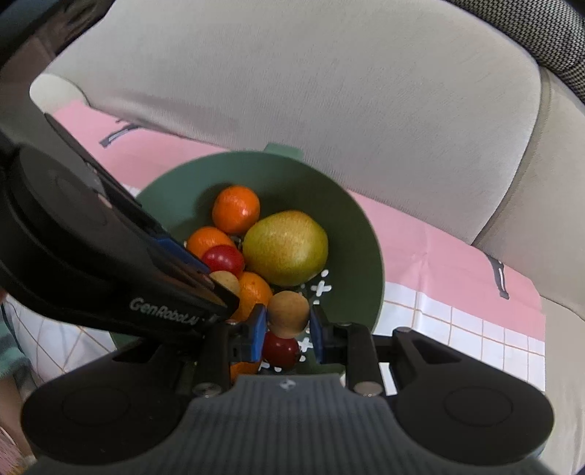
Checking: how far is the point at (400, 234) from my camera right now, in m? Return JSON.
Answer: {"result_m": 0.292}
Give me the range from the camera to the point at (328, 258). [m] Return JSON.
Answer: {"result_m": 0.231}
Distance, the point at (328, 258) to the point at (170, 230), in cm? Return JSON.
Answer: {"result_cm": 14.0}
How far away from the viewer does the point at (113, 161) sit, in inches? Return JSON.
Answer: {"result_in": 11.6}
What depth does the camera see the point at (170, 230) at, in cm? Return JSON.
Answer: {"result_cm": 22.7}
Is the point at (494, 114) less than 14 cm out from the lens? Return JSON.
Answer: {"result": false}
